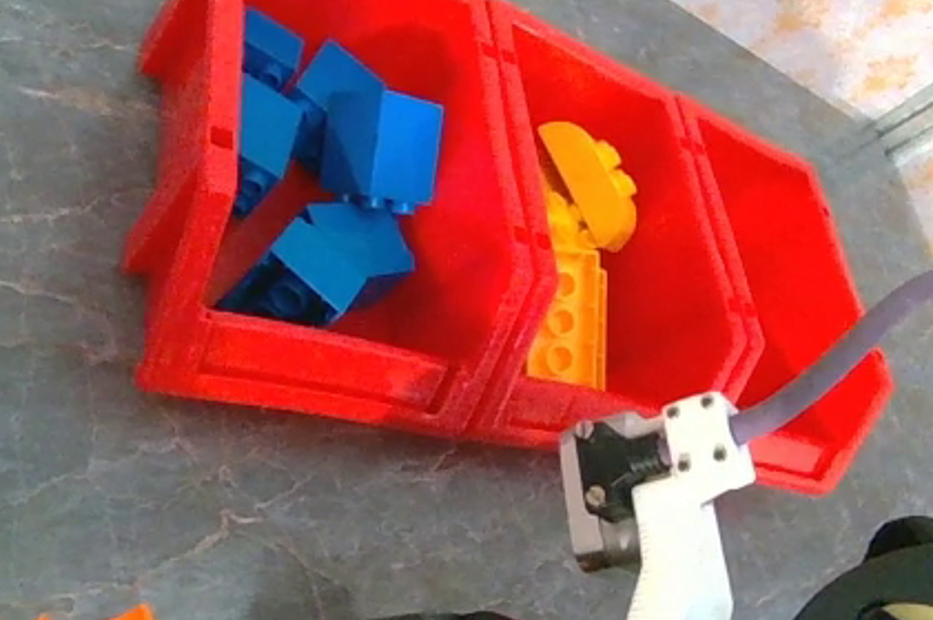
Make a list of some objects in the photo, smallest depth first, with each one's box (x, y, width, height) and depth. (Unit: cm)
1. blue toy block: [217, 217, 149, 109], 28.1 cm
2. blue toy block: [321, 91, 122, 124], 31.7 cm
3. blue toy block: [233, 75, 71, 142], 32.0 cm
4. blue toy block: [304, 202, 110, 106], 32.6 cm
5. blue toy block: [242, 9, 62, 82], 33.9 cm
6. blue toy block: [290, 40, 93, 130], 35.3 cm
7. yellow toy block: [527, 248, 78, 142], 36.9 cm
8. yellow toy block: [545, 179, 53, 71], 38.4 cm
9. red plastic bin: [470, 0, 292, 447], 38.6 cm
10. yellow toy block: [539, 122, 97, 130], 39.4 cm
11. red plastic bin: [680, 97, 213, 397], 47.1 cm

